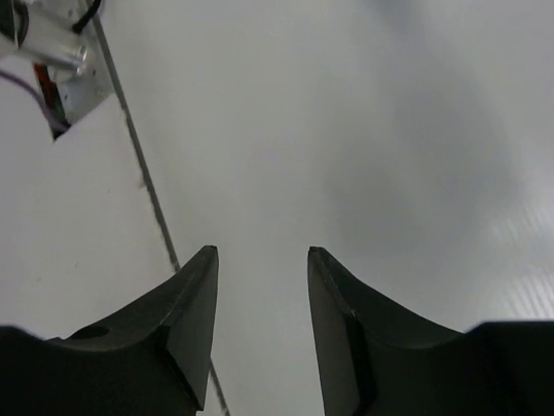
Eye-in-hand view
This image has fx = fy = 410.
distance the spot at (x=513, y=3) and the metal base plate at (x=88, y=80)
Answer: ~47.0 cm
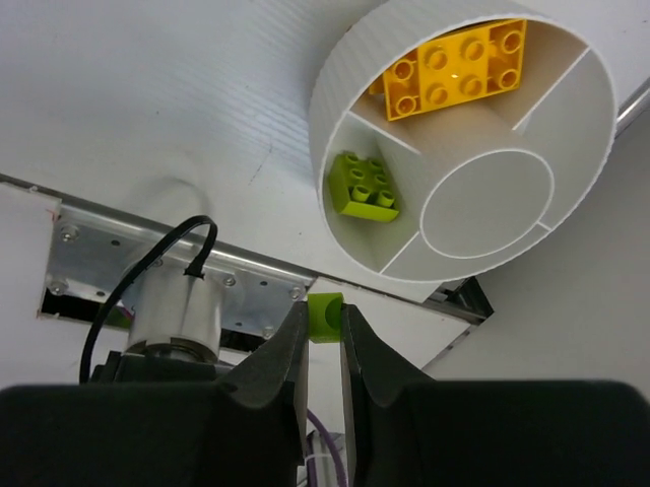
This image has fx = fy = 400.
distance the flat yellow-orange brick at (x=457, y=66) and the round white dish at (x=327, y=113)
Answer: ~6.1 cm
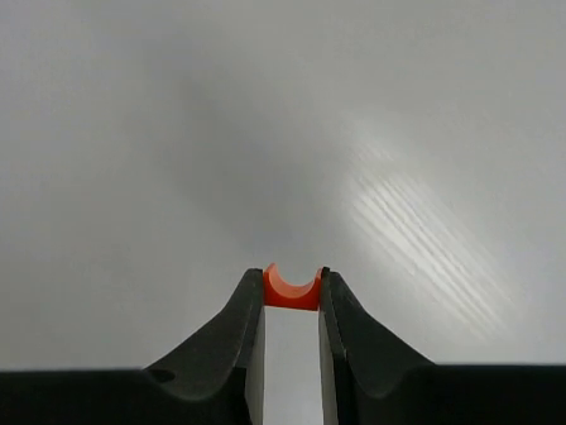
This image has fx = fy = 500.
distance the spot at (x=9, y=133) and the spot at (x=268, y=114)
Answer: ~19.3 cm
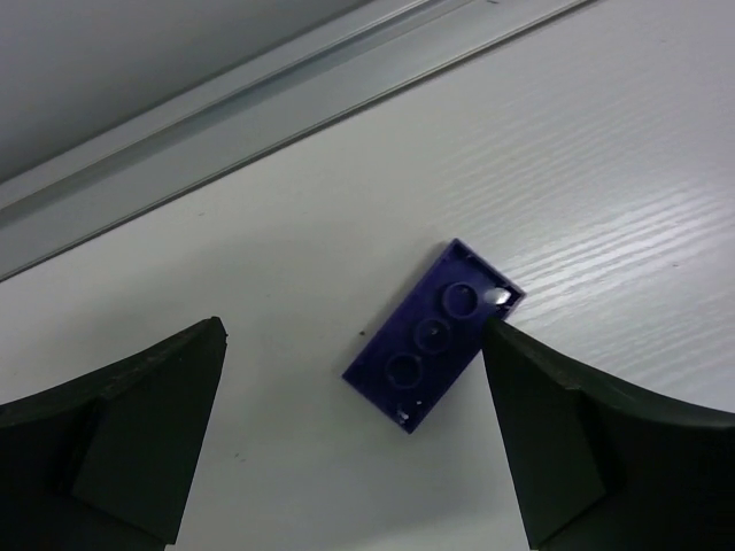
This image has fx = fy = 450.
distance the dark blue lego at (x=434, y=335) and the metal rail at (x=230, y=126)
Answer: ~11.9 cm
